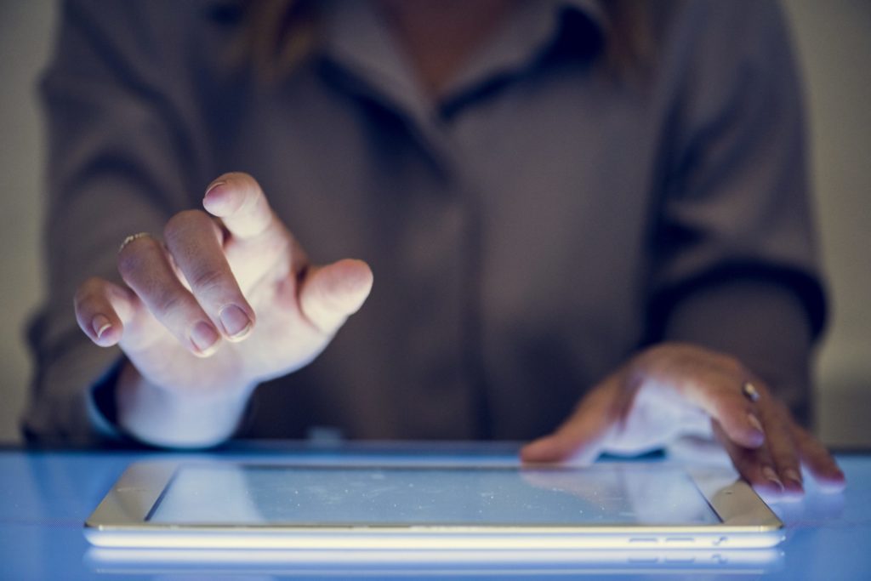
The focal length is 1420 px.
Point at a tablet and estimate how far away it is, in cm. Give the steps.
Pixel: (429, 508)
Opposite edges: (100, 508), (779, 523)
Size in the image = √((779 − 100)² + (523 − 508)²) = 679 px
True size ≈ 23.6 cm
Depth = focal length × true size ÷ size in the image = 1420 × 23.6 ÷ 679 = 49.4 cm
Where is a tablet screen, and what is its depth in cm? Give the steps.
Pixel: (429, 495)
Opposite edges: (159, 499), (703, 499)
Size in the image = 703 − 159 = 544 px
True size ≈ 19.6 cm
Depth = focal length × true size ÷ size in the image = 1420 × 19.6 ÷ 544 = 51.2 cm
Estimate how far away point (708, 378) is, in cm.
58.4
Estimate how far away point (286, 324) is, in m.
0.55
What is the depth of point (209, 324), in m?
0.49
